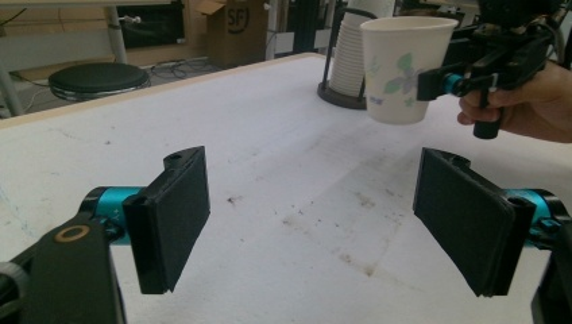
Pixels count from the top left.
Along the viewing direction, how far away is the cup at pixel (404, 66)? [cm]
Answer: 23.5
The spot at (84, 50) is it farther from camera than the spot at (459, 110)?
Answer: yes
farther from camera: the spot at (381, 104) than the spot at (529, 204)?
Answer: yes
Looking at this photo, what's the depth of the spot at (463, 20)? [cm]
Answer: 236.6
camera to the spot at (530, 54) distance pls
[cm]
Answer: 22.7
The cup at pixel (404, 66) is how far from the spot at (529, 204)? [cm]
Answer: 19.5
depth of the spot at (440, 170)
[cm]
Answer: 9.2
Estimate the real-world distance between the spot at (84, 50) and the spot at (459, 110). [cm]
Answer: 199.5
